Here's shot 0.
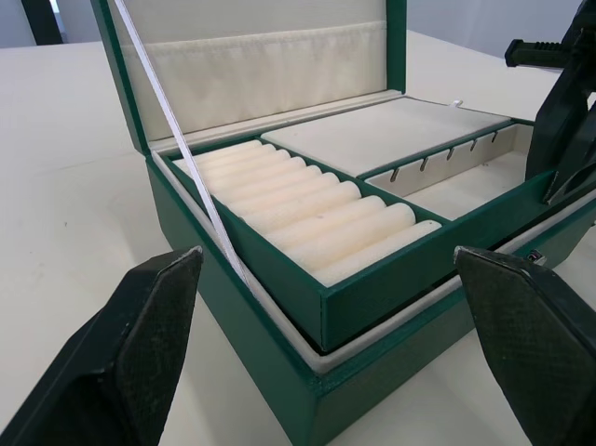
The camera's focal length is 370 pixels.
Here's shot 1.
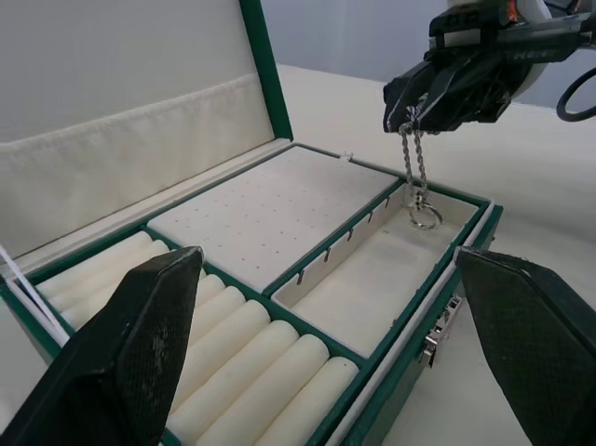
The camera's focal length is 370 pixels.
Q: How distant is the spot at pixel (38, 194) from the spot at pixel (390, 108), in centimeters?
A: ~19.6 cm
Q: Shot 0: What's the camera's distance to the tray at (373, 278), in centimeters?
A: ~10.9 cm
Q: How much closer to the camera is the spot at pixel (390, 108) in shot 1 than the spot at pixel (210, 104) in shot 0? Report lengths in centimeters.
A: 7.8 cm
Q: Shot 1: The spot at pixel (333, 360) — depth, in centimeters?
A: ~14.7 cm
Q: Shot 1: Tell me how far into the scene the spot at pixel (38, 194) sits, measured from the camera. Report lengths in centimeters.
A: ~20.3 cm
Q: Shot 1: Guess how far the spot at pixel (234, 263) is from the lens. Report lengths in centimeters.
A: ~19.1 cm
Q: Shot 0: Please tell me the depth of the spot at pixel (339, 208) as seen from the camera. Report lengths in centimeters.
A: ~15.6 cm
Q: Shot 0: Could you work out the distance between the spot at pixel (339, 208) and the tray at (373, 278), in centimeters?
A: ~5.3 cm
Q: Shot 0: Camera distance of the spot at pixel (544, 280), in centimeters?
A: ~7.1 cm
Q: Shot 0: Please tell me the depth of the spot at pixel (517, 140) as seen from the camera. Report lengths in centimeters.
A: ~24.6 cm
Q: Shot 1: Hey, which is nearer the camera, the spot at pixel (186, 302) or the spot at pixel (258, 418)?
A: the spot at pixel (186, 302)
